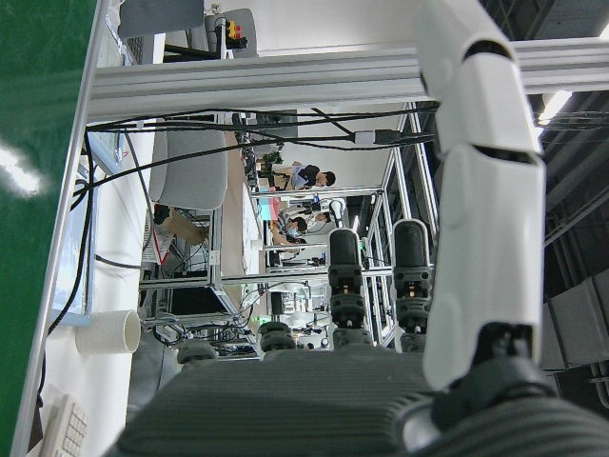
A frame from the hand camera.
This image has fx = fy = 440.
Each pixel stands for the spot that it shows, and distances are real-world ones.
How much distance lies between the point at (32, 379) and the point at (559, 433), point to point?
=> Taking depth into account, the point at (32, 379) and the point at (559, 433) are 28.4 cm apart.
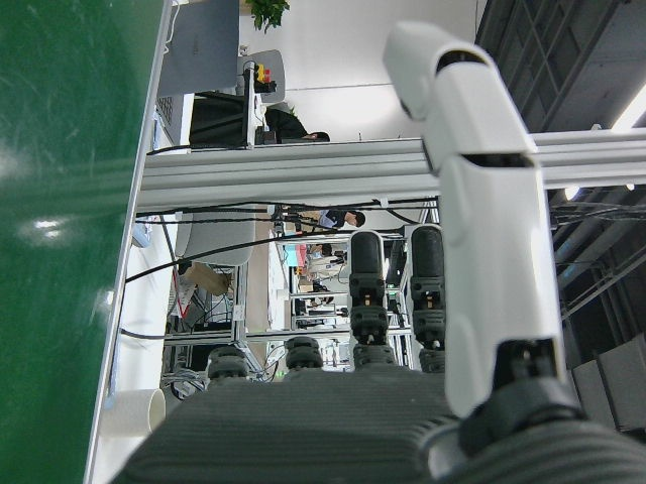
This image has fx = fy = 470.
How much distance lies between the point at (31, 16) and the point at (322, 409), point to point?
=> Taking depth into account, the point at (31, 16) and the point at (322, 409) are 23.4 cm apart.
